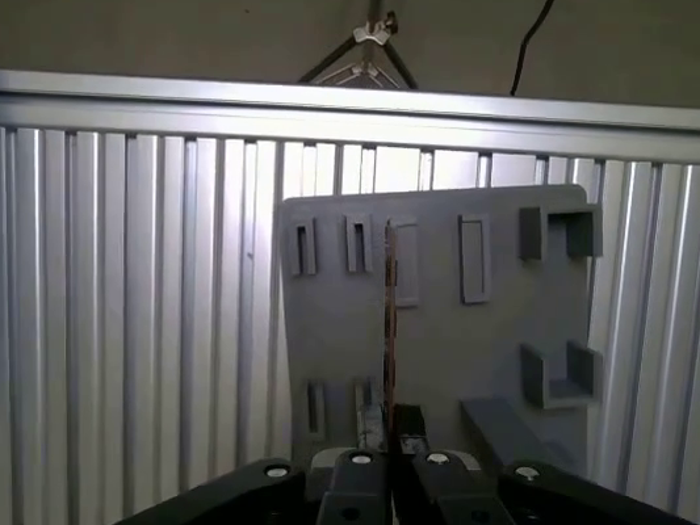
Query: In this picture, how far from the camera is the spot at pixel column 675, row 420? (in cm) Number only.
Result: 36.7
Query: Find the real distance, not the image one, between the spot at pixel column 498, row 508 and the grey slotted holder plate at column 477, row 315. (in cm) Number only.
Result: 26.5
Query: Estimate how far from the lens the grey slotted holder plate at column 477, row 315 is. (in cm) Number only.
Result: 35.2
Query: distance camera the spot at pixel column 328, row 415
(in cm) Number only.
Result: 35.4
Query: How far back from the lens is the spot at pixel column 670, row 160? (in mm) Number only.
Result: 357
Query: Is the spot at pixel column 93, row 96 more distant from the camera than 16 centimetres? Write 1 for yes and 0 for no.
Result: 1
